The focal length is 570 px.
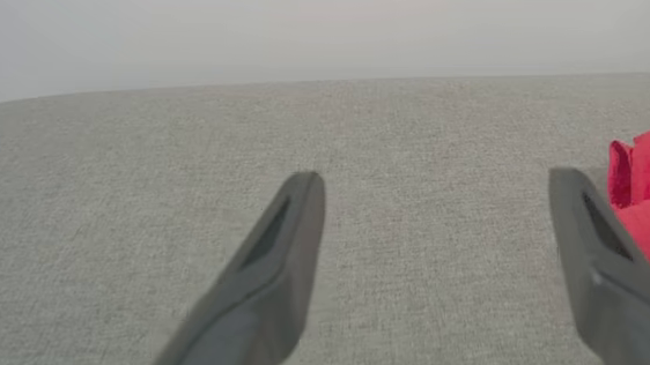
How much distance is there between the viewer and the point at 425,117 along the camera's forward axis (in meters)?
0.365

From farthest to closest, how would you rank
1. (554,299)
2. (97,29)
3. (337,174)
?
(97,29) > (337,174) > (554,299)

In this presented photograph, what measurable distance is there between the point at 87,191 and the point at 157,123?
74 mm

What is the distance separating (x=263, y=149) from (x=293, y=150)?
0.062 feet

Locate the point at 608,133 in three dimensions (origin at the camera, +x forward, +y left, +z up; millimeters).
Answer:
(321, -173, 28)

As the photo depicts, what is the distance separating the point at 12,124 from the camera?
44.2 cm

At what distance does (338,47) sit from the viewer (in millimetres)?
580

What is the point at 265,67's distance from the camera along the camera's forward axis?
23.48 inches

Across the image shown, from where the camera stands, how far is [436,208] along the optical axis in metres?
0.293

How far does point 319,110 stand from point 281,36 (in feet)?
0.689

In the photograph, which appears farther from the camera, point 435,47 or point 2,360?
point 435,47

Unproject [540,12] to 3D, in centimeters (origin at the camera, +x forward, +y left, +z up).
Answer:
(54.8, -22.4, 17.7)

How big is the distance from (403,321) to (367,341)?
0.016 metres

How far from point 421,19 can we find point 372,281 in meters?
0.369

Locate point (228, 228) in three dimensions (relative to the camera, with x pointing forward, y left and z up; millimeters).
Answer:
(305, 46, -22)

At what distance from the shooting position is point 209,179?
0.343 meters

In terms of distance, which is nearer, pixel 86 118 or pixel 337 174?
pixel 337 174

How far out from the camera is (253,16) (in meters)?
0.561

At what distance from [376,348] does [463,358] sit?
3.5 cm

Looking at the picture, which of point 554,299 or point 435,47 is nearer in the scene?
point 554,299

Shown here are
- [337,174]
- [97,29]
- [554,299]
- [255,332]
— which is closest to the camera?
[255,332]

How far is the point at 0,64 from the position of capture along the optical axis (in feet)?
1.974

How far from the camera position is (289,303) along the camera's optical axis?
85 mm
